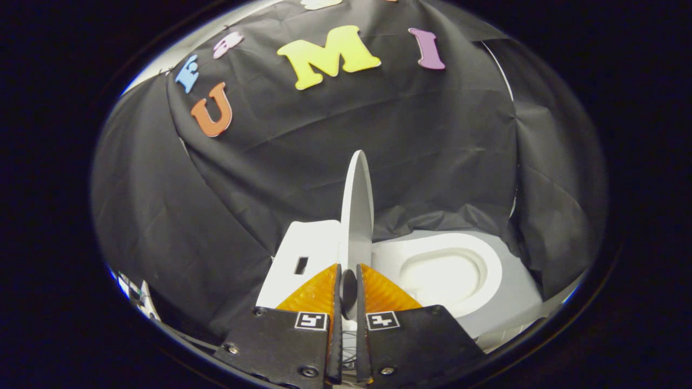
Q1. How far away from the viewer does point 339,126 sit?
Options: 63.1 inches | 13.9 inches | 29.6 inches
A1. 29.6 inches

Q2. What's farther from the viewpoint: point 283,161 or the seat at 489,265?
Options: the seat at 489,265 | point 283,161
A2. point 283,161

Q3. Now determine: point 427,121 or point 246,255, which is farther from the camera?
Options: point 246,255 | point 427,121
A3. point 246,255

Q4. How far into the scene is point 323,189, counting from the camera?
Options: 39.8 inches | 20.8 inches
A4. 39.8 inches

